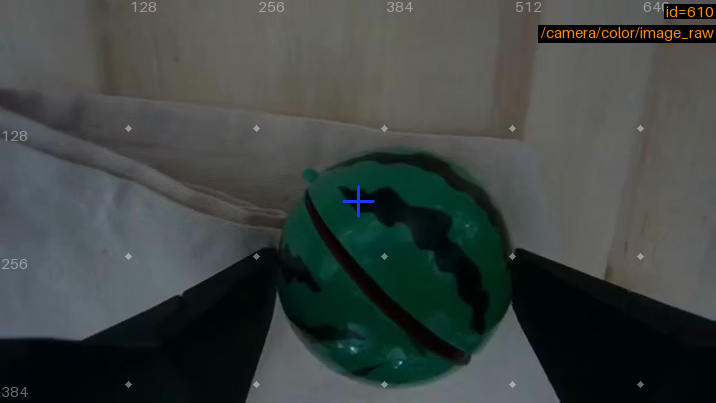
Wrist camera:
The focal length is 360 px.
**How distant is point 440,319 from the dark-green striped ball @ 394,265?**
1.6 centimeters

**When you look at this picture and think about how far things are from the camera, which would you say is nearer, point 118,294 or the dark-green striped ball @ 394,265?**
The dark-green striped ball @ 394,265

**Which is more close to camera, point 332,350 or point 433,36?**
Point 332,350

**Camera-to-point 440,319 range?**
7.7 centimeters

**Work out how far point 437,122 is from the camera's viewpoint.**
12.2 centimeters

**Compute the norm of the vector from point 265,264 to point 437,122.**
7.2 centimeters

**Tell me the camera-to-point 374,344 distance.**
7.8 centimeters

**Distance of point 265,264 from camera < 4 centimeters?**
No

